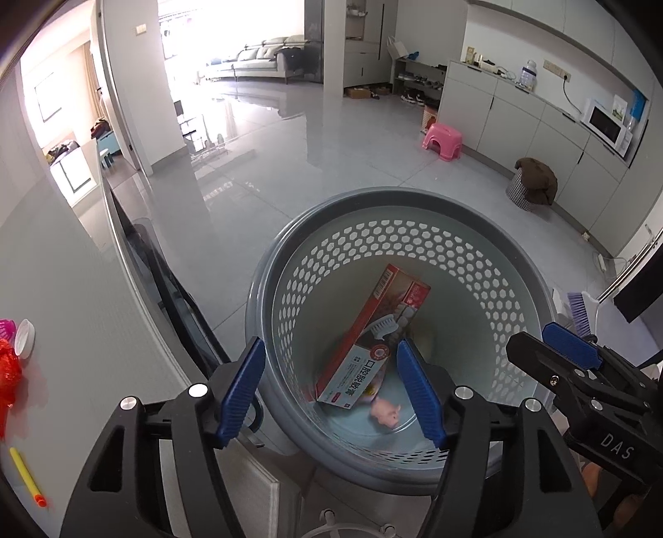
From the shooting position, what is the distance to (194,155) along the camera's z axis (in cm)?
182.1

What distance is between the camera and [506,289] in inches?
8.82

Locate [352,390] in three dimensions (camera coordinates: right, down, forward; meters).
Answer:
(0.027, 0.154, 0.322)

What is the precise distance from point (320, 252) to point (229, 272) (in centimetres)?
97.3

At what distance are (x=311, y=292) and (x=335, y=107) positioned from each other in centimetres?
291.8

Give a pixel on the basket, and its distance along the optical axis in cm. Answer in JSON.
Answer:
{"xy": [442, 215], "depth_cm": 24.8}

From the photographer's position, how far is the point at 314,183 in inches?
59.02

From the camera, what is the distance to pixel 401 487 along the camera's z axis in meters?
0.10

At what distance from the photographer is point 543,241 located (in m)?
1.27

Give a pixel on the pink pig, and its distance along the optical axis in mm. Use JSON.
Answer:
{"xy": [385, 411], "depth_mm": 328}

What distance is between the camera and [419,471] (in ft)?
0.35

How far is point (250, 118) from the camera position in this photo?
2289 mm

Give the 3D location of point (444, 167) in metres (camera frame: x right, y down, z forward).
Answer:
(0.868, -0.844, 1.692)

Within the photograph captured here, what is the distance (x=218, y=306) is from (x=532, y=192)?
2.08 metres

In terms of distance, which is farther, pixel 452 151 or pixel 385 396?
pixel 452 151

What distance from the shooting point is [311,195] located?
1429 millimetres

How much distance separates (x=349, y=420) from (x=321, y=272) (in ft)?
0.73

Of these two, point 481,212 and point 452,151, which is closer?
point 481,212

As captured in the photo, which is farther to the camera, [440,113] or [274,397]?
[440,113]
